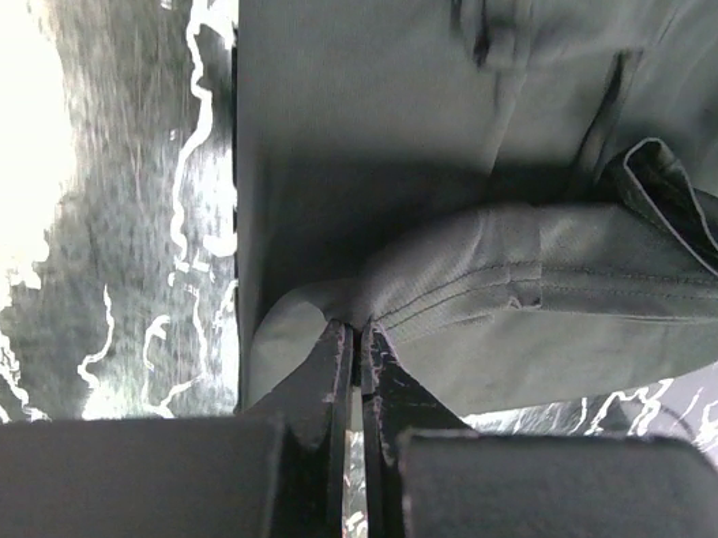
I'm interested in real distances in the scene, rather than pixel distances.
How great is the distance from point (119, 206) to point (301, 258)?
68mm

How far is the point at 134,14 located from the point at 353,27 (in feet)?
0.208

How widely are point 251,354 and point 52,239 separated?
90 millimetres

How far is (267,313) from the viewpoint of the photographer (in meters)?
0.217

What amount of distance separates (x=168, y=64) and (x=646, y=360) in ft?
0.853

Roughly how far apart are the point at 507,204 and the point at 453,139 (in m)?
0.032

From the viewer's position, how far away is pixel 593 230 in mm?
200

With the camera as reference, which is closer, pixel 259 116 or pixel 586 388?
pixel 259 116

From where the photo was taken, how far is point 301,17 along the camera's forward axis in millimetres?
157

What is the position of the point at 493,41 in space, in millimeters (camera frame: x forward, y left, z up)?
(167, -43, 73)

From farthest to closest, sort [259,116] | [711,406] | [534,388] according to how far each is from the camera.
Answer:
[711,406], [534,388], [259,116]

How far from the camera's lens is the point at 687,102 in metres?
0.227

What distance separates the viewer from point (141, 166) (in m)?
0.170

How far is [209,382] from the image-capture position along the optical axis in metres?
0.237

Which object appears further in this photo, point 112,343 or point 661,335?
point 661,335

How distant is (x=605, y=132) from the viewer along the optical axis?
0.713 feet

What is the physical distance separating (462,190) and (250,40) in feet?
0.334

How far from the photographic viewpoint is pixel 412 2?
0.165m

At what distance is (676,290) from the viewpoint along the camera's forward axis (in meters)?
0.202

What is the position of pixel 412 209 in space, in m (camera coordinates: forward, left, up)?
(0.212, -0.021, 0.024)

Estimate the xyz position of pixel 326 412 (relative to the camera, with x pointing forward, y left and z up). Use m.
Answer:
(0.081, 0.005, -0.022)

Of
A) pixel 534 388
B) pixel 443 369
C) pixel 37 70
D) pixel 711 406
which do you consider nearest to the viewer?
pixel 37 70

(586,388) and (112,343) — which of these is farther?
(586,388)
